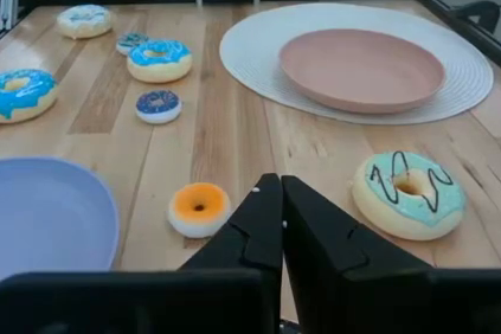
Query: Taking the pink plate seen at (x=361, y=71) as the fixed target, in which direction, right or left, must the blue-iced donut seen at (x=159, y=103) travel within the frame?
Result: right
Query: Moving the pink plate seen at (x=361, y=71) toward the orange donut seen at (x=200, y=204): is that a move to the left or to the right in this view?
Result: left
Query: vertically in the picture, does the pink plate seen at (x=361, y=71) go down or up to reach the orange donut seen at (x=200, y=204)?
Result: down
Query: Answer down or up: on screen, which way is the blue-iced donut seen at (x=159, y=103) from the orange donut seen at (x=200, y=204)?
Result: up
